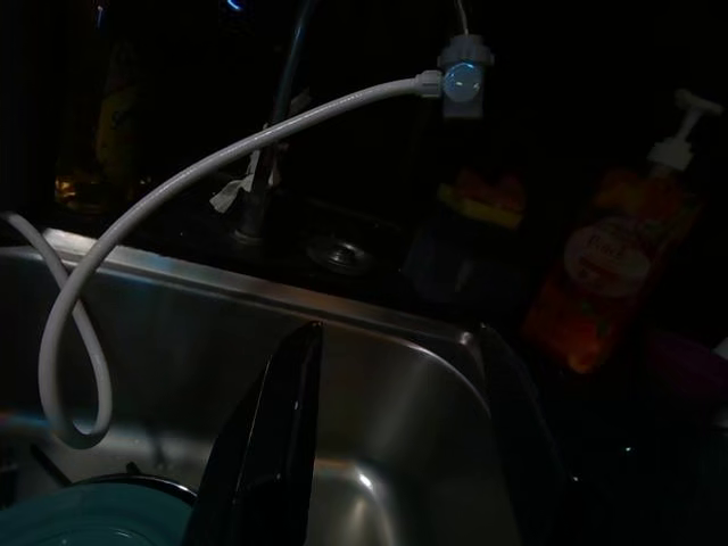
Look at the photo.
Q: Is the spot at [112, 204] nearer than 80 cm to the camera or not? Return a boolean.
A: true
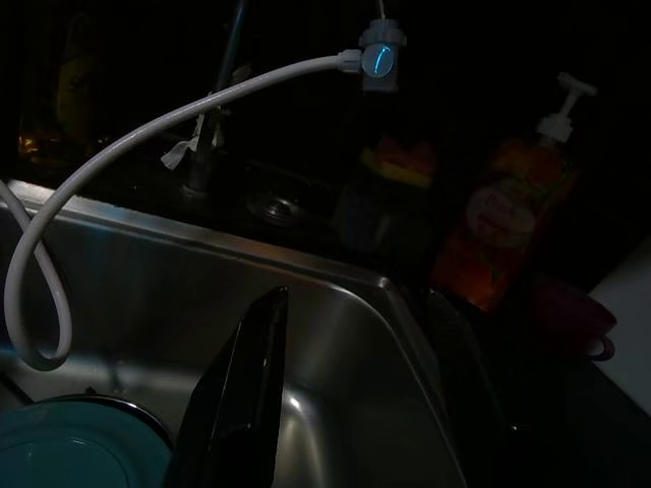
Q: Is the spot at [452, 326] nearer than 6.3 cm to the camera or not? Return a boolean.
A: false
